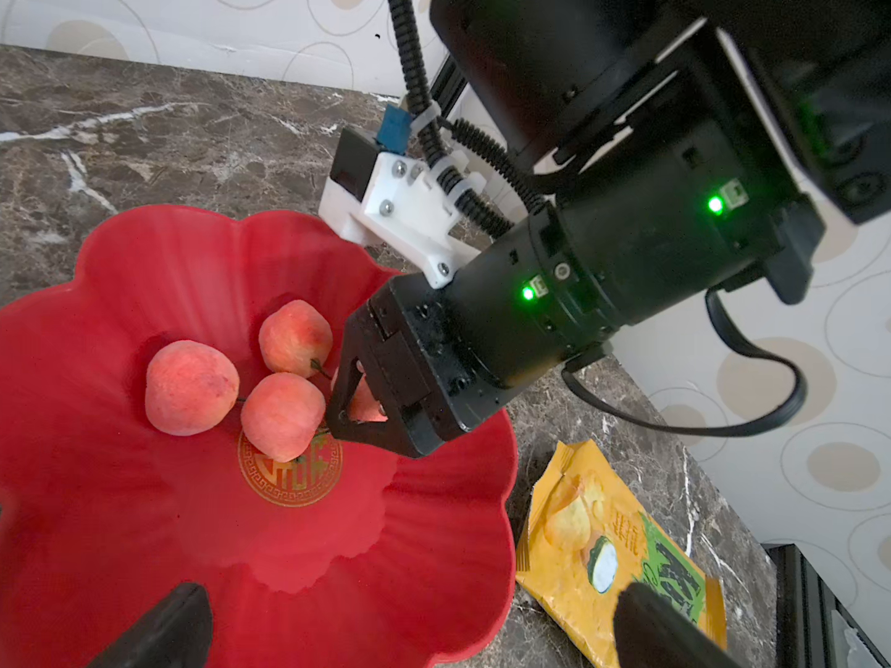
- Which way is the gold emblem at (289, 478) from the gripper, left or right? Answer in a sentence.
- With the gripper as reference, the gold emblem at (289, 478) sits to the left.
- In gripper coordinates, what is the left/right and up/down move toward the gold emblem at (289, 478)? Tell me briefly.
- It's 6.7 centimetres left and 6.6 centimetres down.
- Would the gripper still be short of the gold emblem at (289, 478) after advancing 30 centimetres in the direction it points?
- No
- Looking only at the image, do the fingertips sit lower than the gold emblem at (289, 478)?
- Yes.
